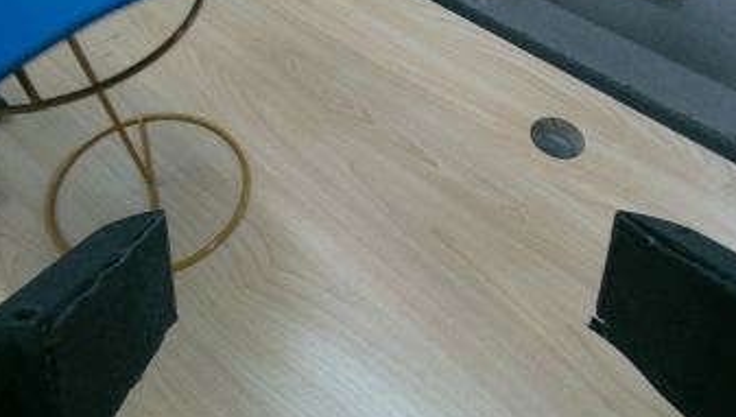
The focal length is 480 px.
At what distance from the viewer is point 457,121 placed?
44.0cm

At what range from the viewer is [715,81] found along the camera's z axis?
4.518ft

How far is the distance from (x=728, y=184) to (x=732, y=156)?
1057mm

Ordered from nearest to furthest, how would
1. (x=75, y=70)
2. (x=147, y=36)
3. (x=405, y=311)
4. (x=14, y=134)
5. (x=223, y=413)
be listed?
(x=223, y=413), (x=405, y=311), (x=14, y=134), (x=75, y=70), (x=147, y=36)

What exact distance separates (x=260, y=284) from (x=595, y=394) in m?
0.238

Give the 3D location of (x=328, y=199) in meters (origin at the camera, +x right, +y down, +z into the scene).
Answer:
(-0.032, -0.007, 0.384)

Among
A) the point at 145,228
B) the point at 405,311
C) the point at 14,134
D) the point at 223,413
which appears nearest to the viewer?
the point at 145,228

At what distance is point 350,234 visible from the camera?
37.0cm

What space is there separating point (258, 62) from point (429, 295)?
280 millimetres

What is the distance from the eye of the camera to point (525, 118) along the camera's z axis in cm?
44.8

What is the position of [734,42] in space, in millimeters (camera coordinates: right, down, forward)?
(1113, -506, 1481)

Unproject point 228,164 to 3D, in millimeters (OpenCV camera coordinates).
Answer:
(-118, -37, 393)

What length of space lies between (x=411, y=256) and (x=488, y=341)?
8.0 cm

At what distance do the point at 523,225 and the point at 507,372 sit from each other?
11.8cm

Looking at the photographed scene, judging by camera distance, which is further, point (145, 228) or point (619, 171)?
point (619, 171)

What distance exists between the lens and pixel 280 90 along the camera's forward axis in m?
0.442

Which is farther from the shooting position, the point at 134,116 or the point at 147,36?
the point at 147,36

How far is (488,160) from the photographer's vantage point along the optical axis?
0.419 m

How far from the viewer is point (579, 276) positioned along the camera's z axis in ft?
1.208

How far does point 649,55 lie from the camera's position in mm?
1422

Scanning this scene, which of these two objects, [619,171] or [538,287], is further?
[619,171]

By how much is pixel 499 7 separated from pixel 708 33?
64.3 cm

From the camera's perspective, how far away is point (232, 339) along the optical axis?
1.047 feet
